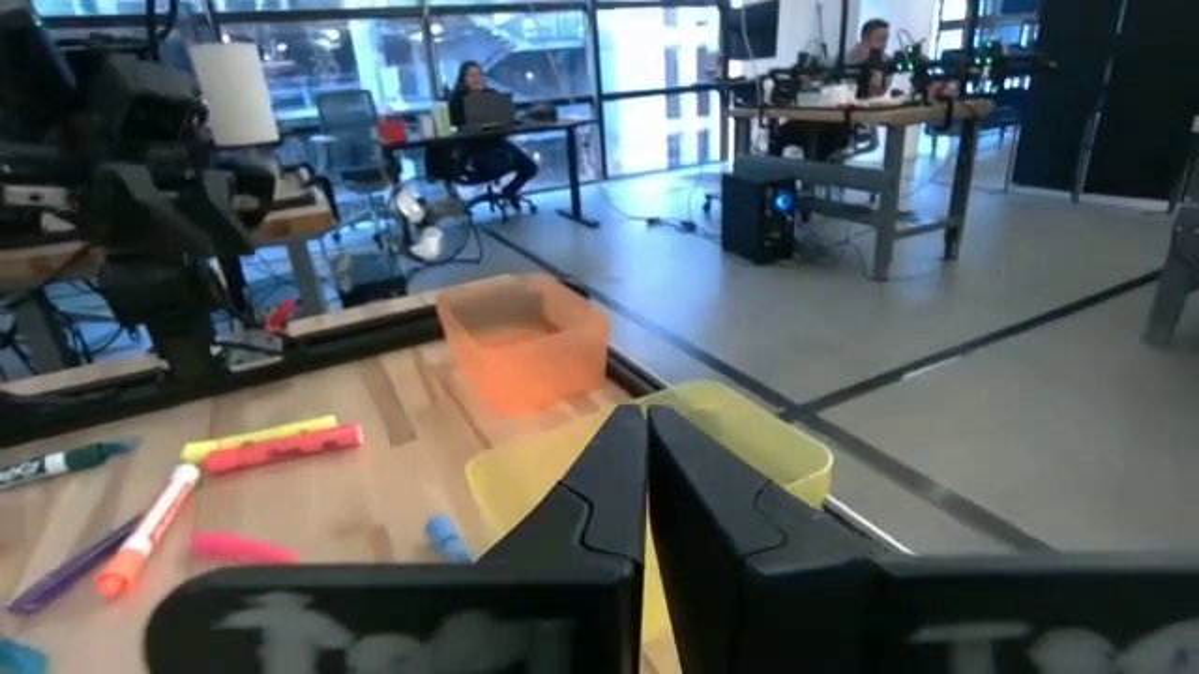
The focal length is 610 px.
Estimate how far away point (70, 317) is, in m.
1.460
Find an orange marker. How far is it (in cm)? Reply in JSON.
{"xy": [118, 573], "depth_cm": 36.9}
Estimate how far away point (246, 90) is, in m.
1.585
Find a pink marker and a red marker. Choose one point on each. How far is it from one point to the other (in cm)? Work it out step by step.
Pink marker: pixel (218, 545), depth ≈ 39.6 cm
Red marker: pixel (265, 452), depth ≈ 49.0 cm
Difference across the image ≈ 4.7 cm
Depth difference = 49.0 − 39.6 = 9.4 cm
Distance = √(difference across the image² + depth difference²) = √(4.7² + 9.4²) = 10.5 cm
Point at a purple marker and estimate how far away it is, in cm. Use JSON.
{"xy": [81, 564], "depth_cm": 38.9}
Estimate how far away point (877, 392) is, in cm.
211.0
